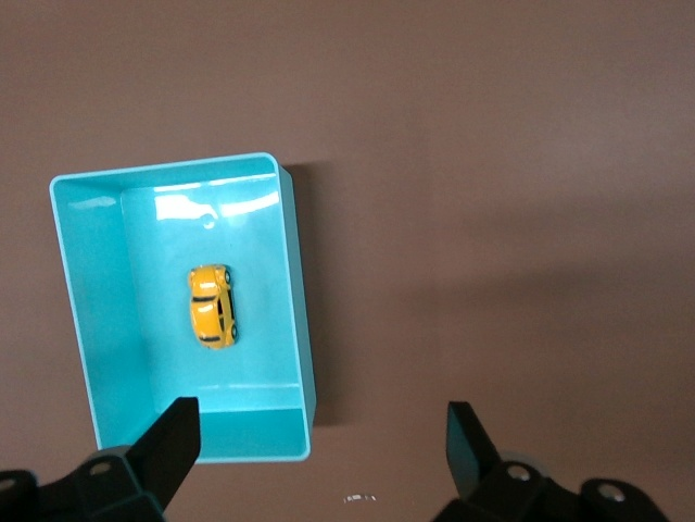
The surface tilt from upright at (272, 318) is 89 deg.
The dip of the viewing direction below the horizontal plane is 81 deg.
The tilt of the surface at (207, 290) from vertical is 69 deg.
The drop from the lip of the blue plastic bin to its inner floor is 9.4cm.
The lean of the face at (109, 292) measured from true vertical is 5 deg.
